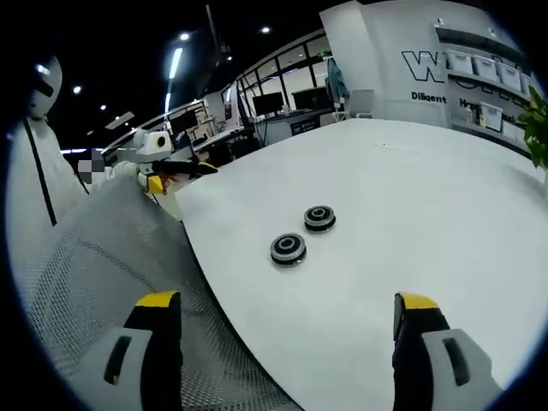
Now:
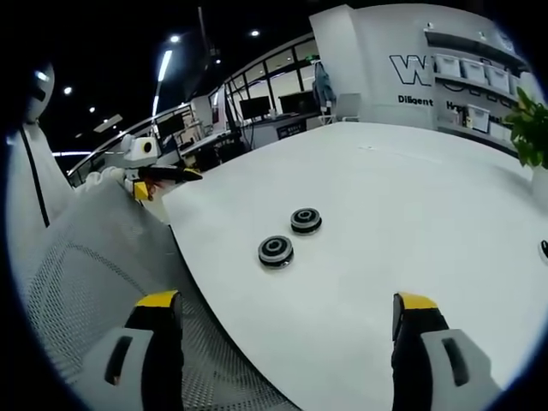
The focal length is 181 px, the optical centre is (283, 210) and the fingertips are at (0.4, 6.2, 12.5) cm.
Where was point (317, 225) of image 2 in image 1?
[330, 223]
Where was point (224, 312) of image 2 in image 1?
[234, 309]
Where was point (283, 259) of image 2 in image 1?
[296, 258]
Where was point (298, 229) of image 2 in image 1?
[311, 226]
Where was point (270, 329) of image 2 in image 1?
[279, 327]
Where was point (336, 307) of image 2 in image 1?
[347, 307]
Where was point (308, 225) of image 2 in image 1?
[322, 223]
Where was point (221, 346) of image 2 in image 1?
[229, 342]
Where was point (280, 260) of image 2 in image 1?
[293, 258]
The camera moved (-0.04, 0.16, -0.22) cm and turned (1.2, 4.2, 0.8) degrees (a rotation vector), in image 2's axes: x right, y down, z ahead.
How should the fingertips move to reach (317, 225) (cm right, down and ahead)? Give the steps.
Same point in image 1: (330, 223)
Lens distortion: small
With the camera's turn undone = (330, 223) rotated by (-1.2, -4.2, -0.8) degrees = (316, 226)
Disparity in x = 316 - 317 = -1 px, too small to triangulate
Estimated depth ≈ 24.3 cm
Right of the camera = (x - centre x) * depth / focal length = (317 - 283) * 24.3 / 181 = 4.6 cm
Down from the camera = (y - centre y) * depth / focal length = (225 - 210) * 24.3 / 181 = 2.0 cm
Offset = (right, down, depth) - fingertips = (4.6, 2.0, 24.3) - (0.4, 6.2, 12.5) = (4.2, -4.2, 11.8) cm
Between the fingers? no
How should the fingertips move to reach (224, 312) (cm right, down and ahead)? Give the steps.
Same point in image 1: (234, 309)
Lens distortion: too large to triangulate
Estimated depth ≈ 16.6 cm
Right of the camera ≈ -6.4 cm
Down from the camera ≈ 11.0 cm
Offset = (right, down, depth) - fingertips = (-6.4, 11.0, 16.6) - (0.4, 6.2, 12.5) = (-6.8, 4.8, 4.1) cm
Between the fingers? no
